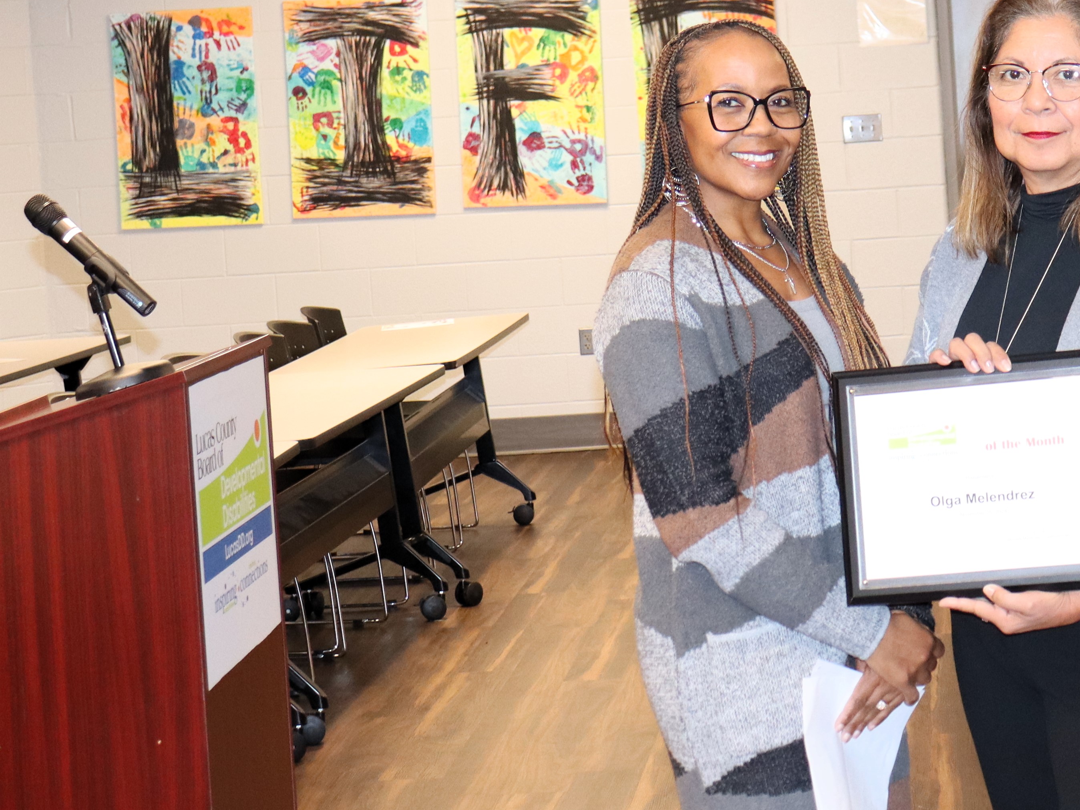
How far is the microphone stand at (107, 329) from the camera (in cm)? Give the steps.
Edges: (92, 277), (116, 370)
Actual size across the line of sight: about 13.7 cm
Apparent size = sqrt((116 - 92)^2 + (370 - 277)^2) = 96 px
Focal length: about 1400 px
Distance = focal length * actual size / apparent size = 1400 * 13.7 / 96 = 199.8 cm
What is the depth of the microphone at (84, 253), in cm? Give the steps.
Edges: (30, 199), (148, 314)
Actual size across the line of sight: about 24.8 cm
Apparent size = sqrt((148 - 30)^2 + (314 - 199)^2) = 165 px
Distance = focal length * actual size / apparent size = 1400 * 24.8 / 165 = 210.4 cm
